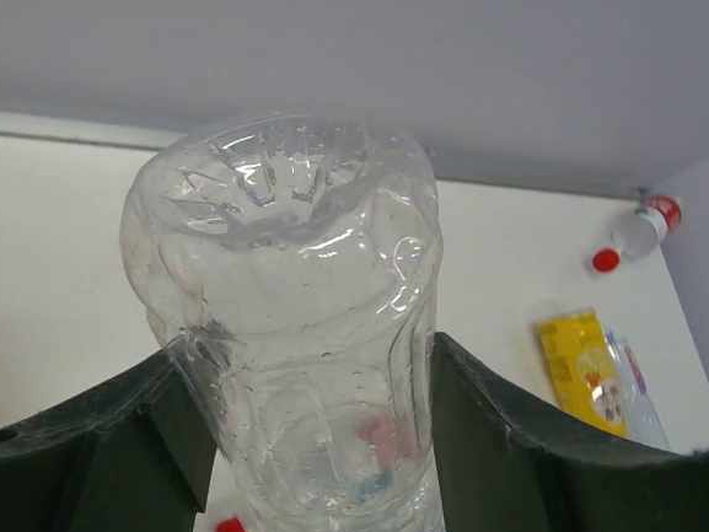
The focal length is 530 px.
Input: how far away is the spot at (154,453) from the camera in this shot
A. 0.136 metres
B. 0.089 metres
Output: B
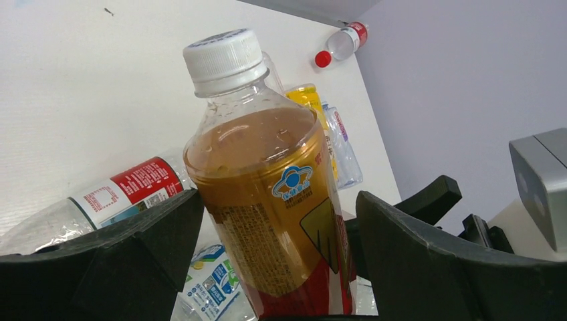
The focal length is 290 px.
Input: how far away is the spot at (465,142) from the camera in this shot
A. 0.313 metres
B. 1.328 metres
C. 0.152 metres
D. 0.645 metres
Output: D
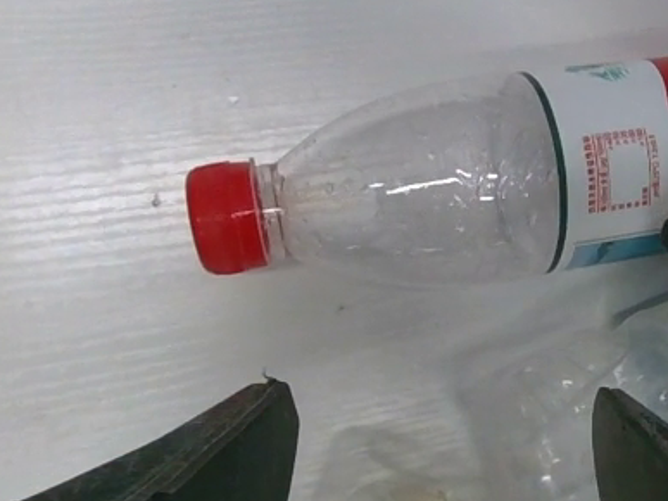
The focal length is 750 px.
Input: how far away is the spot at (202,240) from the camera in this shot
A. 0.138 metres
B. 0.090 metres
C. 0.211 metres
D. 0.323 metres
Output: C
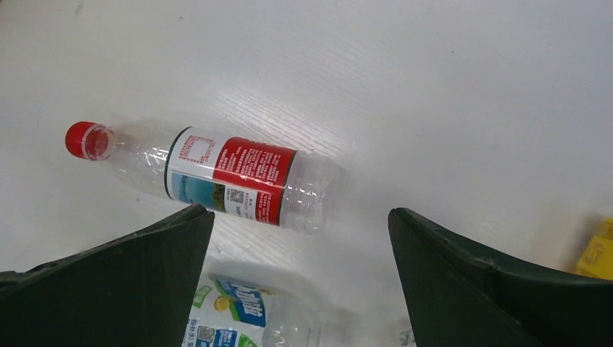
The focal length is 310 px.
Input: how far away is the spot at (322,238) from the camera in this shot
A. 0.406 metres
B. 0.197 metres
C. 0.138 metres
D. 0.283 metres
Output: D
